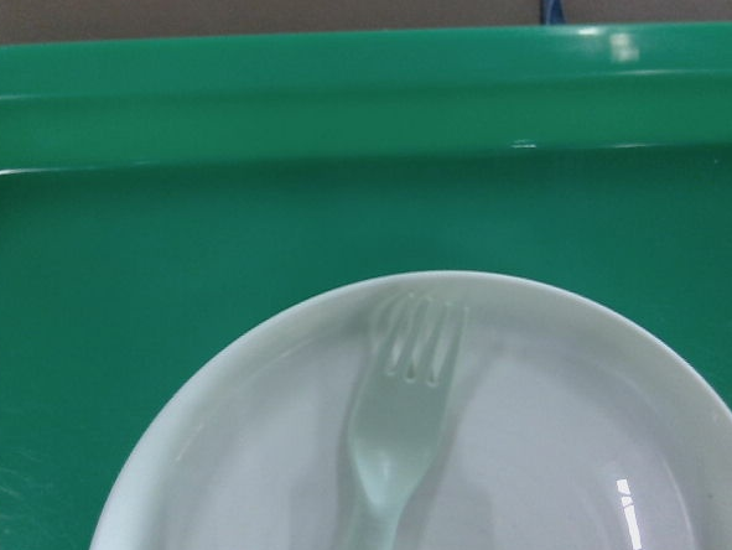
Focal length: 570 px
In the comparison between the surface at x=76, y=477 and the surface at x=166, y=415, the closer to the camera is the surface at x=166, y=415.
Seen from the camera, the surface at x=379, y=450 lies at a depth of 163 mm.
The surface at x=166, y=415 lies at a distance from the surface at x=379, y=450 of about 59 mm.
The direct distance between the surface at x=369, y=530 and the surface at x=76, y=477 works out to 85 mm.
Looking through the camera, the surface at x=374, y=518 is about 163 mm away.
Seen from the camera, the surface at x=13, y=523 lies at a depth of 163 mm.
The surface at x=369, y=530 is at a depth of 162 mm.
